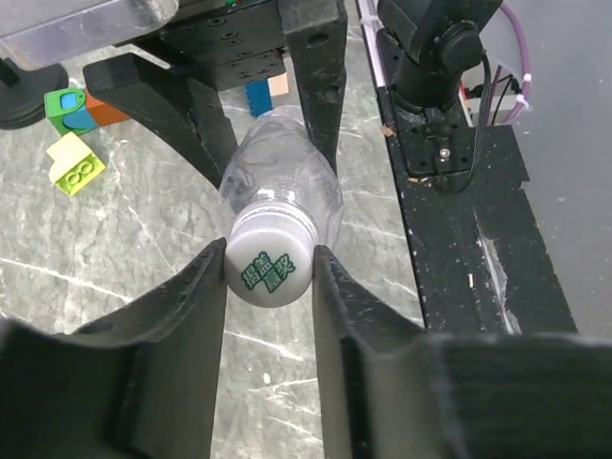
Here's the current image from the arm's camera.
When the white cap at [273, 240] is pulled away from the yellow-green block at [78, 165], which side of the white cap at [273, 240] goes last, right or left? left
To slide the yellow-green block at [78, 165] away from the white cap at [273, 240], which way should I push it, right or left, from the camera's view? left
